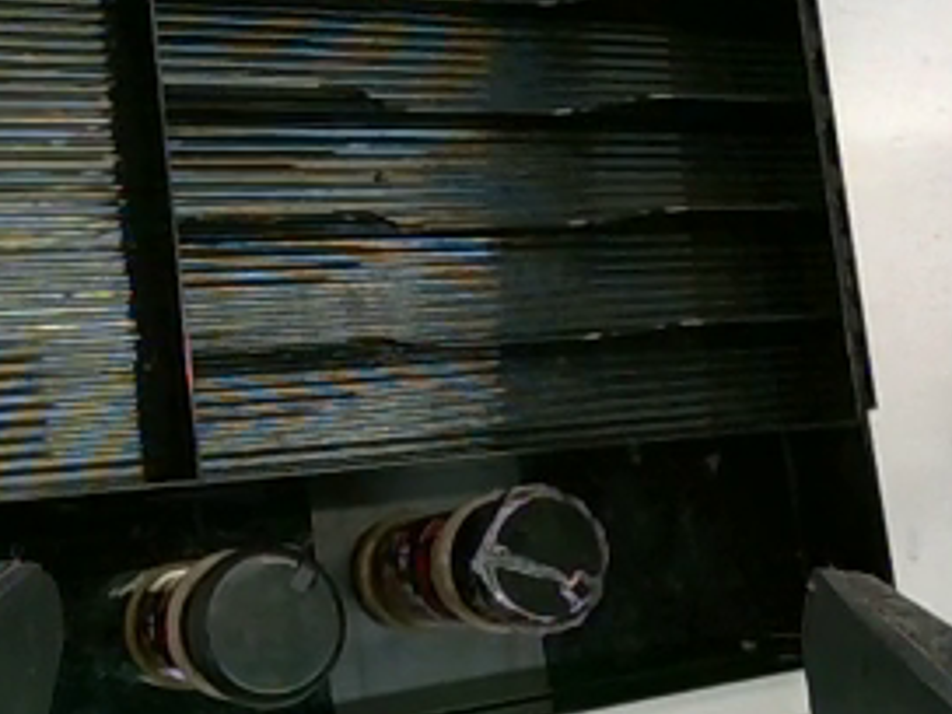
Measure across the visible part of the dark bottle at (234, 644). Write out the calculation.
Physical size ≈ 3.7 cm
Edge pixels: (234, 551), (234, 701)
Size in the image = 701 - 551 = 150 px
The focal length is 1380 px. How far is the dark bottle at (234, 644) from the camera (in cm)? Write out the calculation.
Depth = focal length * physical size / size in the image = 1380 * 3.7 / 150 = 34.0 cm
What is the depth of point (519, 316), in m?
0.499
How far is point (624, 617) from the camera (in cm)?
50.7
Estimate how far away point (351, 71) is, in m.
0.482
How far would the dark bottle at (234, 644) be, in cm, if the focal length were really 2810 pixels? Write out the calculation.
Depth = focal length * physical size / size in the image = 2810 * 3.7 / 150 = 69.3 cm
